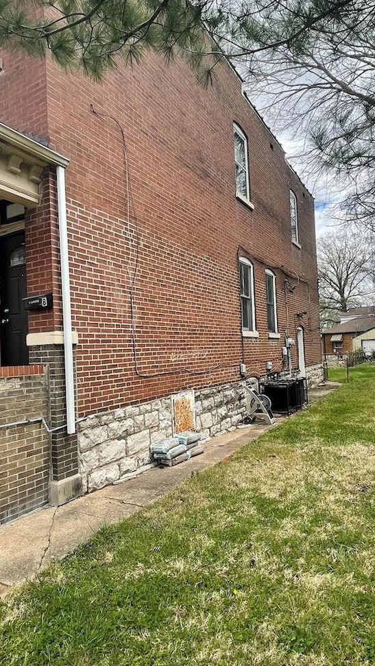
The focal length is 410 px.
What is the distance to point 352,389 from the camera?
47.2 feet

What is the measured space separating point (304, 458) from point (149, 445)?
206 cm

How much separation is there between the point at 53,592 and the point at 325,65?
557 cm

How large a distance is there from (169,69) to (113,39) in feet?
14.2

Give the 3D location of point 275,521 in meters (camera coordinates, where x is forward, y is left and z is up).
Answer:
(3.36, -0.73, -1.57)

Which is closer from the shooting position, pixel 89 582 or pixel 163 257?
pixel 89 582

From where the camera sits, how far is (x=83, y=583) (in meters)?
2.50

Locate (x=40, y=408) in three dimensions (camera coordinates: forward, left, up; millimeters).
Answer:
(3978, 1451, -743)

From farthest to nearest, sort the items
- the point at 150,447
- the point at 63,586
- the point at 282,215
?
1. the point at 282,215
2. the point at 150,447
3. the point at 63,586

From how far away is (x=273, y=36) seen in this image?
320 cm

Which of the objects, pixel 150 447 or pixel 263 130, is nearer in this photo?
pixel 150 447

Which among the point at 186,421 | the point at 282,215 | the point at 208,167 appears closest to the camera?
the point at 186,421

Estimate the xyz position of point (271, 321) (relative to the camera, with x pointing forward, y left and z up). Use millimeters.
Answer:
(11319, -2321, 316)

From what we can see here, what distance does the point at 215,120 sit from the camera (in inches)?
330

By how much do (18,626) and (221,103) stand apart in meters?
9.27

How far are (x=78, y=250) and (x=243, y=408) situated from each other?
5.51 metres

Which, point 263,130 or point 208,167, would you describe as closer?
point 208,167

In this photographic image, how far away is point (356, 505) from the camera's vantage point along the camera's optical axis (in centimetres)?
369

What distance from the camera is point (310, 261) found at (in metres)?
15.7

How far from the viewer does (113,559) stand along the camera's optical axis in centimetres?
280

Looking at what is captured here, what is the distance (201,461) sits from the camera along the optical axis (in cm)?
559

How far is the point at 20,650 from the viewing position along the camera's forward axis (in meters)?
1.95

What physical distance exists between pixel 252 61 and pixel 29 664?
4.44 m
